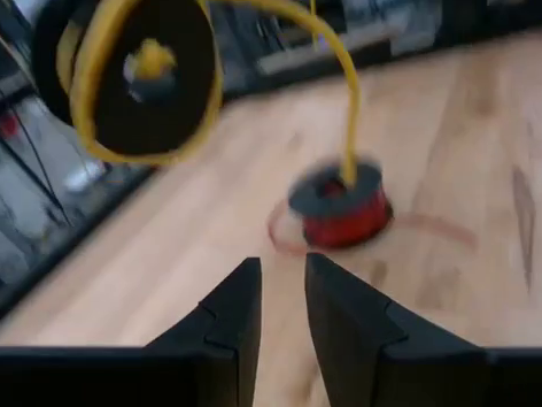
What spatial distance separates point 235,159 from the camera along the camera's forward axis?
0.453 metres

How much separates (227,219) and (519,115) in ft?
0.839

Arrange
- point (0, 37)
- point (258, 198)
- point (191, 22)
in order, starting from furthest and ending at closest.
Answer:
point (0, 37) → point (258, 198) → point (191, 22)

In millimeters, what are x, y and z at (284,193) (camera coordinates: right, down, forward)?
(12, -9, 348)

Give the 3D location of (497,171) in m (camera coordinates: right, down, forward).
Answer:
(0.154, -0.021, 0.259)

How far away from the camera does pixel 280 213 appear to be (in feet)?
1.066

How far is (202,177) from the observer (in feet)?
1.487

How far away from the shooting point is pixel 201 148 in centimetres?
53.4

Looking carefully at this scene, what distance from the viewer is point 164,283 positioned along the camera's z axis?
0.310 meters

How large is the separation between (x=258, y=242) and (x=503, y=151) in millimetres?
193

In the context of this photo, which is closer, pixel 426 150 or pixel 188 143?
pixel 188 143

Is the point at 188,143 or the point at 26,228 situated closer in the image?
the point at 188,143

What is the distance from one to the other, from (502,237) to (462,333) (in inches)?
2.70

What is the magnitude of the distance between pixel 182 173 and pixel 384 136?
264mm

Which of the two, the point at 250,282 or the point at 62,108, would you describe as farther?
the point at 62,108

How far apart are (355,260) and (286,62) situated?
48.0 cm

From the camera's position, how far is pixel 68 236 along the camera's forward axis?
43.2 centimetres

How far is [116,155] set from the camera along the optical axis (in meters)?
0.131

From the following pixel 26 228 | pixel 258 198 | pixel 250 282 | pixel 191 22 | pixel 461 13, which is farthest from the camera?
pixel 26 228

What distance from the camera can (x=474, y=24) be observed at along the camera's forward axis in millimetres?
421

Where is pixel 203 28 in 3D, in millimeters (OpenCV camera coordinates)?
(-26, -67, 142)

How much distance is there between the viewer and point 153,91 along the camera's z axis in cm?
13.8

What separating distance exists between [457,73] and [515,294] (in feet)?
0.941
